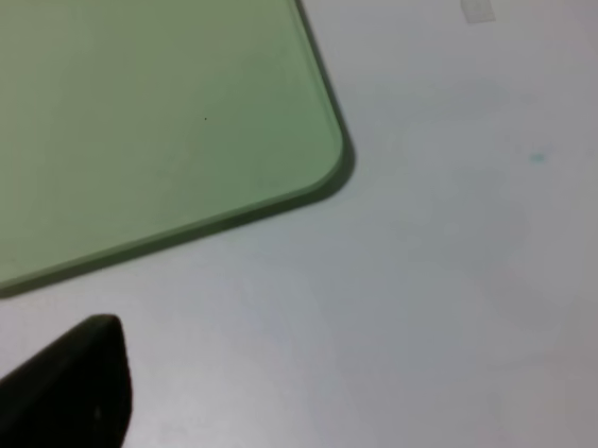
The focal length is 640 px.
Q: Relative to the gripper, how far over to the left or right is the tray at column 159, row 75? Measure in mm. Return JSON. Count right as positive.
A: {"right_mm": -109}
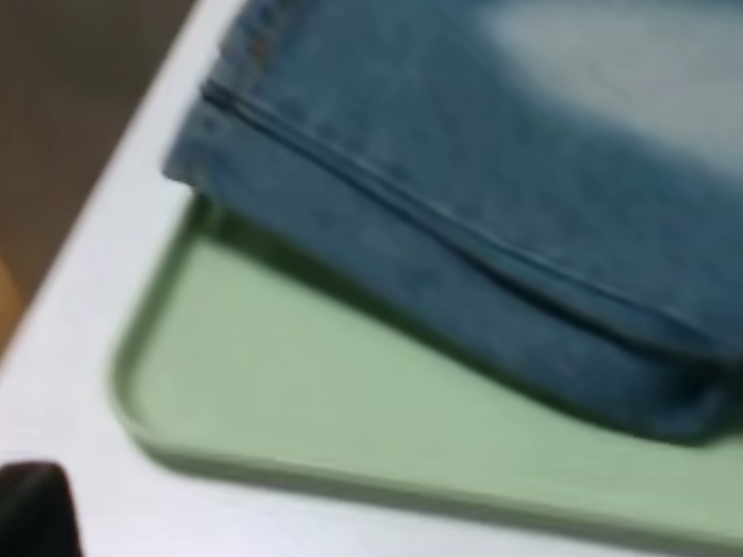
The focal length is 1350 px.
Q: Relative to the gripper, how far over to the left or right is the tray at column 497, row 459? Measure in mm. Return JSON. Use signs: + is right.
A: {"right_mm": -25}
